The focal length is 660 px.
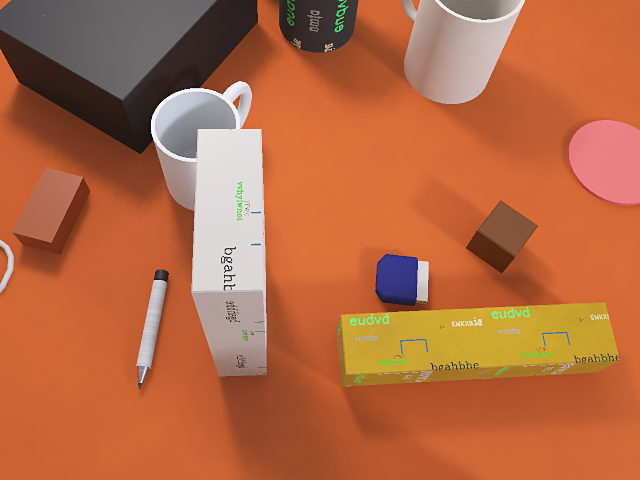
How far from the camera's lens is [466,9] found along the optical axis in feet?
2.024

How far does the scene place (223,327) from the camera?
0.389m

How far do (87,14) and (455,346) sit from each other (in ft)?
1.296

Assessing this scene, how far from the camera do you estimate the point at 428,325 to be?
48.7 cm

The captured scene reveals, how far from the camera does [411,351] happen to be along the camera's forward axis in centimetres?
47.8

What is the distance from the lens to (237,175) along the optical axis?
0.364 meters

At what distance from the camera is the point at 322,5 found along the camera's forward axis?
0.576 meters

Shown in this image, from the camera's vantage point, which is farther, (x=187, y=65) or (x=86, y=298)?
(x=187, y=65)

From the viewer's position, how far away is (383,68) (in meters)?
0.634

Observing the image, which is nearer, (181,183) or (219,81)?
(181,183)

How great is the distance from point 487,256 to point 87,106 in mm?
357

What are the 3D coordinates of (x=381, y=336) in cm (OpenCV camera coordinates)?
(4.5, 7.0, 48.2)

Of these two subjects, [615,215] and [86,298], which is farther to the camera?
[615,215]

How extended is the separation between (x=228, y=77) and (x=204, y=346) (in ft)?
0.847

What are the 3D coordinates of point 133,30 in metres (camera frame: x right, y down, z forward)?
(-0.152, -0.170, 0.537)

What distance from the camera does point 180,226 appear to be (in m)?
0.551

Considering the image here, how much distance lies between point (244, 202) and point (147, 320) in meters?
0.192

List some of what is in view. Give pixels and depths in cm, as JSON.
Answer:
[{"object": "pen", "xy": [151, 324], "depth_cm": 50.3}, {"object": "box", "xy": [474, 343], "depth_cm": 48.4}]
